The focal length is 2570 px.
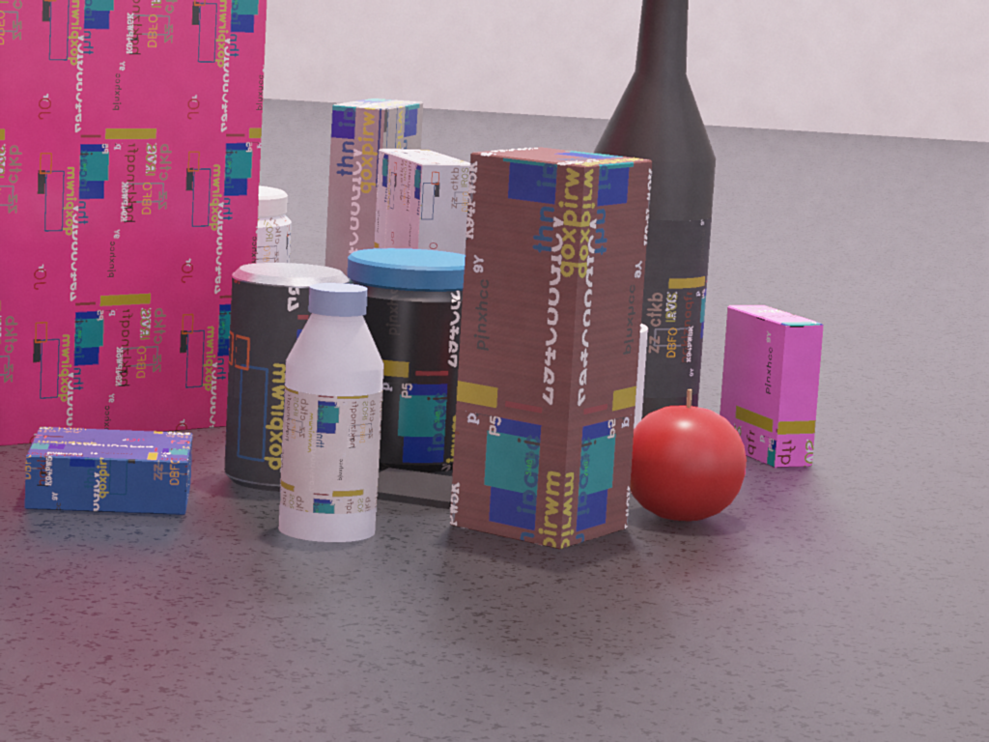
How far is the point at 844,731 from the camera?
3.508 ft

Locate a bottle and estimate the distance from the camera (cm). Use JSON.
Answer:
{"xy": [331, 421], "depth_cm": 132.8}

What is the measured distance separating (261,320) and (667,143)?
290 mm

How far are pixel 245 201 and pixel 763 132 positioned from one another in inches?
108.34

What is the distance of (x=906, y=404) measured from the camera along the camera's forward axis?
1.84m

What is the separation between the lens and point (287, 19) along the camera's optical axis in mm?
4361

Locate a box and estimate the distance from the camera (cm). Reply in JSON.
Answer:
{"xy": [550, 344], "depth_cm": 134.0}

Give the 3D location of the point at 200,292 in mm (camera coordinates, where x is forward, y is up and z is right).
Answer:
(1588, 49, -182)

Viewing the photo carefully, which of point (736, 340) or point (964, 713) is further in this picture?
point (736, 340)

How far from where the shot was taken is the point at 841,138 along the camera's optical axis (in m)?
4.24

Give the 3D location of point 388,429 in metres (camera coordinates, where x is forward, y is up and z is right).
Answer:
(1.506, -0.034, -0.062)

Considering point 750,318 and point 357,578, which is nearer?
point 357,578

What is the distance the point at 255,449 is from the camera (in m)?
1.44

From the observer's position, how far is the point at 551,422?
4.413 ft

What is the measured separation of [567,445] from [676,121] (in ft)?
0.99

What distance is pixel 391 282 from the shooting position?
4.907 feet

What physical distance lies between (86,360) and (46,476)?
0.623ft

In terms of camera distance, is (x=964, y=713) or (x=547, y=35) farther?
(x=547, y=35)

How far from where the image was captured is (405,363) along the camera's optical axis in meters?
1.50
